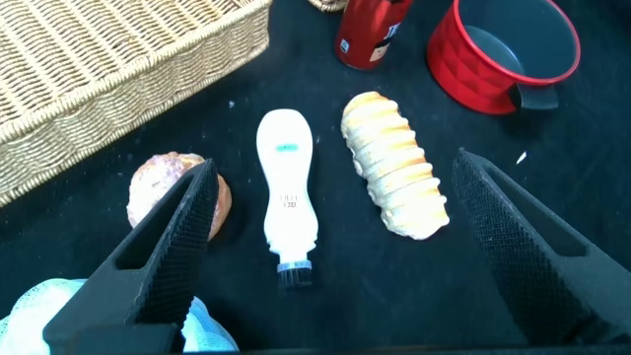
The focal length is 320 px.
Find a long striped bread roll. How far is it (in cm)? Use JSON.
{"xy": [388, 157], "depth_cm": 28.0}
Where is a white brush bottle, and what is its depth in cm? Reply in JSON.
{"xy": [283, 134], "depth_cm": 27.1}
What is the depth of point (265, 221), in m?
0.251
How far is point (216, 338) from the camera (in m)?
0.185
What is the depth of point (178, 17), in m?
0.257
